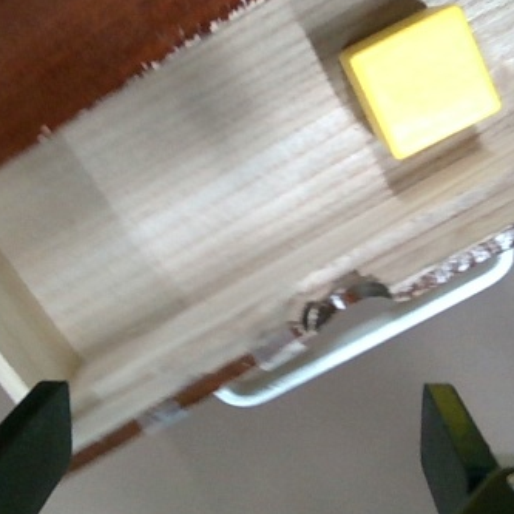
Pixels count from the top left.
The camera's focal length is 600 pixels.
- quick check: the cube at pixel 419,79 left or right of the tool tip
Use a full sentence.
- The lateral correction needed for the cube at pixel 419,79 is to the right.
- Which direction, left or right, aligns the end effector with the white handle at pixel 372,329? Use a full sentence.
- With the gripper as reference, the white handle at pixel 372,329 sits to the right.
- Please check if the fingers are aligned to the pale tray at pixel 173,213 within 0.024 m.
- no
- How far in front of the end effector tip, along its axis, is the white handle at pixel 372,329? Use a full sentence.
- Along the gripper's pointing direction, the white handle at pixel 372,329 lies ahead of the fingertips by 0.125 m.
- Does the robot need to move its hand up or down, as its camera sees things, to point at the cube at pixel 419,79? Use a full sentence.
- In image space, the end effector points at the cube at pixel 419,79 after moving up.
- Forward gap along the approach axis between gripper tips and the cube at pixel 419,79? Use a full sentence.
- In the pointing direction, the distance still to close between the jaws and the cube at pixel 419,79 is 0.088 m.
